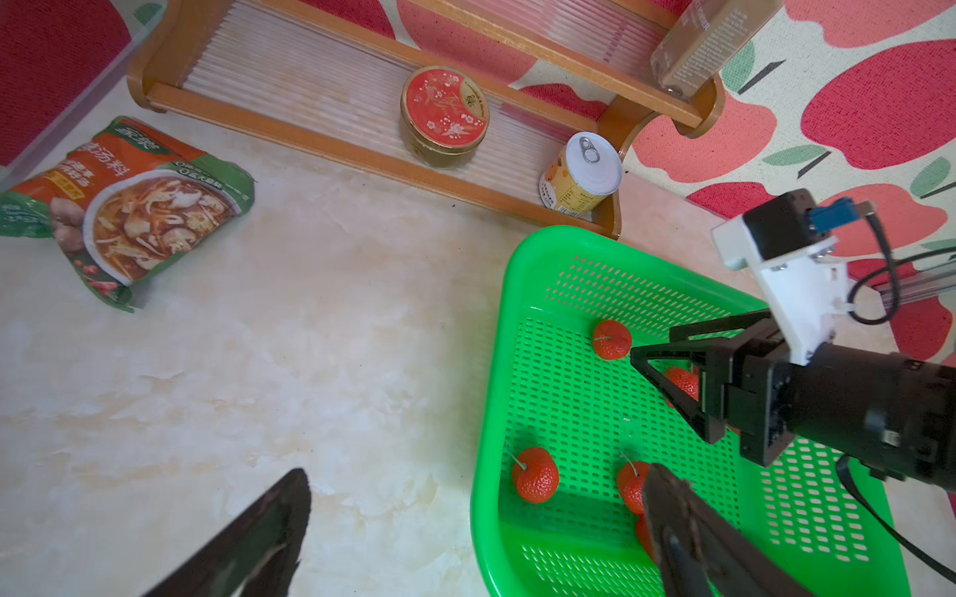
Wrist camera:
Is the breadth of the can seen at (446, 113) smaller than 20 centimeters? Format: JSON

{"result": true}

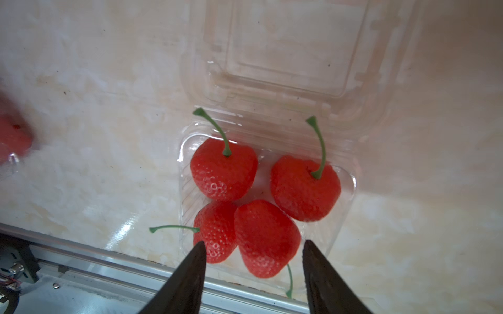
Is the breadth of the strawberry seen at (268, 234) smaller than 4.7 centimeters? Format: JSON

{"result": true}

